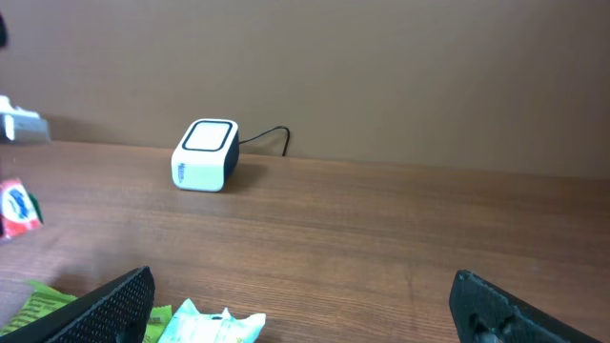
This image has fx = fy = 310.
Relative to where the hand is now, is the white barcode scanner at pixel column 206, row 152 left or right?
left
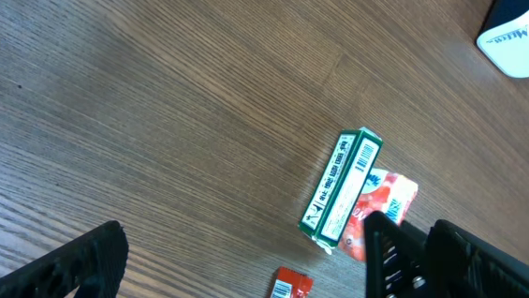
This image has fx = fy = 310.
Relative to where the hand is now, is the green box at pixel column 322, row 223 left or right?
right
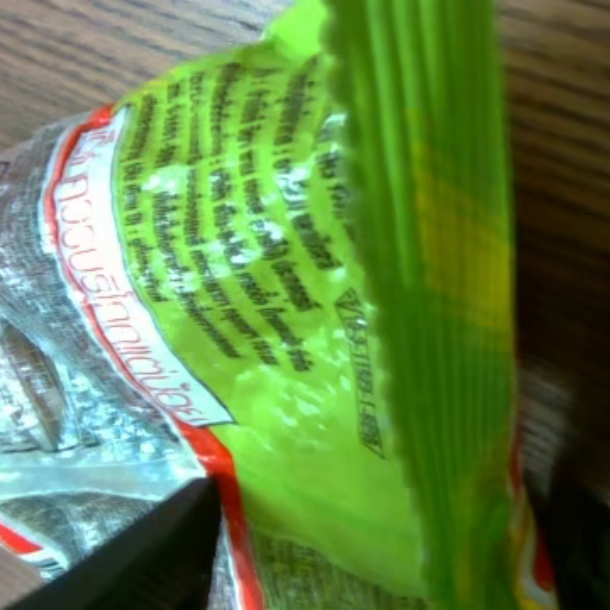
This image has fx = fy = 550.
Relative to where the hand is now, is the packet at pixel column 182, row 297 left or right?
left
